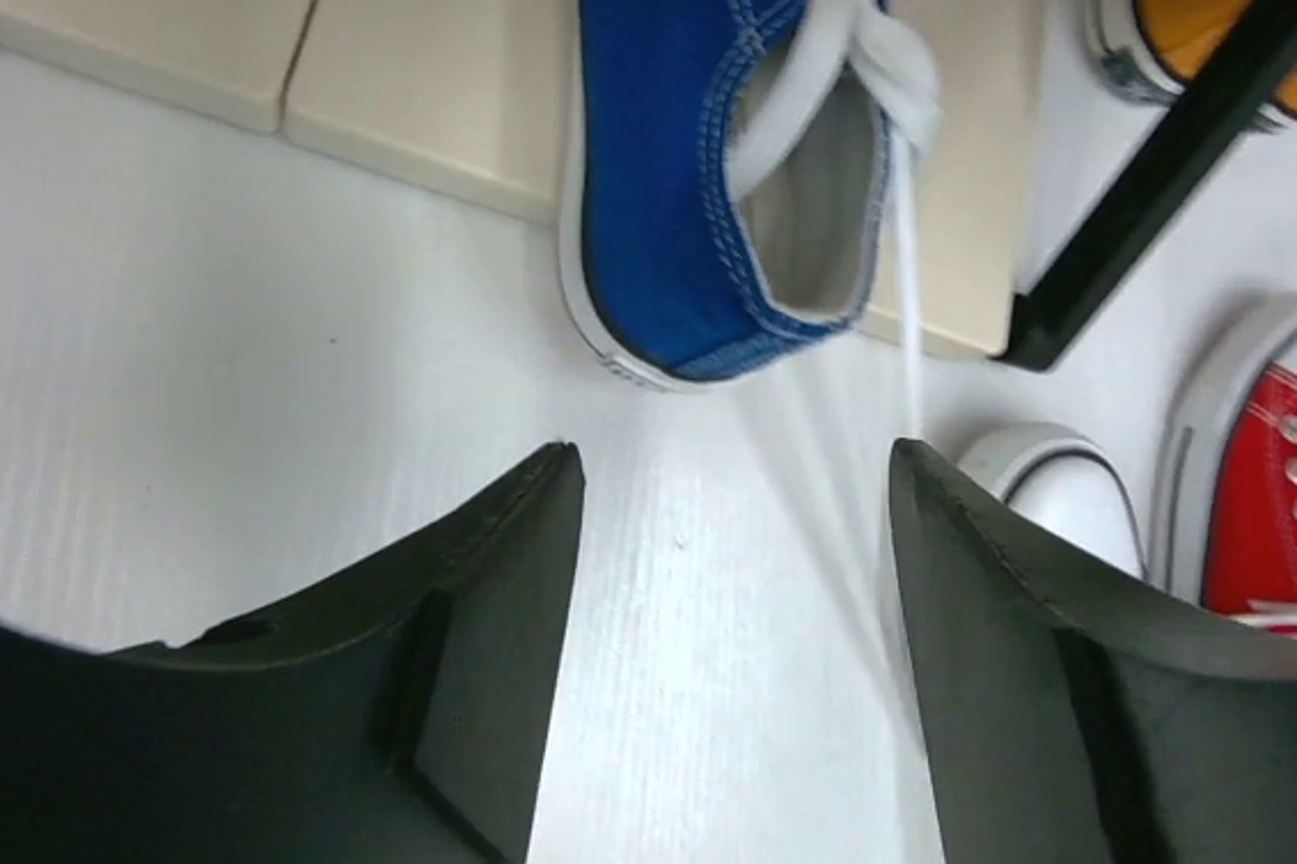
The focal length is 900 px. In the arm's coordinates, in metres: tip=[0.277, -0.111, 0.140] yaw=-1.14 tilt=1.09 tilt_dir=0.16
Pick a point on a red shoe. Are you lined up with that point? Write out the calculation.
Red shoe: at (1288, 519)
Going straight down, the gripper lands at: (541, 475)
Error right in the image ≈ 0.278 m
Error up in the image ≈ -0.015 m
Image right, in the arm's axes = (cos(yaw), sin(yaw)) = (cos(-1.14), sin(-1.14)) = (0.418, -0.909)
Image up, in the arm's axes = (-sin(yaw), cos(yaw)) = (0.909, 0.418)
Move = error right × image right + error up × image up = 0.278 × (0.418, -0.909) + (-0.015) × (0.909, 0.418) = (0.103, -0.259) m
New position = tip + move = (0.277, -0.111) + (0.103, -0.259) = (0.380, -0.370) m
Distance to move = √(0.103² + (-0.259)²) = 0.279 m
Lined up (within 0.02 m)? 0.279 ≥ 0.02, so no
